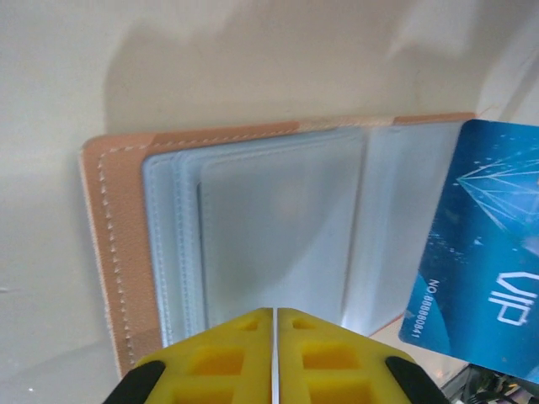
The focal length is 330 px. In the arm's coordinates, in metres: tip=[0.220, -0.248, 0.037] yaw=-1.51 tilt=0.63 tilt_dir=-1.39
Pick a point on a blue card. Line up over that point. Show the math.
Blue card: at (483, 198)
Going straight down, the gripper lands at: (253, 303)
Offset right in the image ≈ 0.101 m
Offset up in the image ≈ 0.016 m
Image right, in the arm's axes = (cos(yaw), sin(yaw)) = (cos(-1.51), sin(-1.51)) = (0.061, -0.998)
Image up, in the arm's axes = (-sin(yaw), cos(yaw)) = (0.998, 0.061)
Move = offset right · image right + offset up · image up = 0.101 · (0.061, -0.998) + 0.016 · (0.998, 0.061) = (0.022, -0.100) m
New position = tip + move = (0.220, -0.248) + (0.022, -0.100) = (0.242, -0.348) m
Length of the move = √(0.022² + (-0.100)²) = 0.102 m
Lined up before moving (within 0.02 m)? 0.102 ≥ 0.02, so no
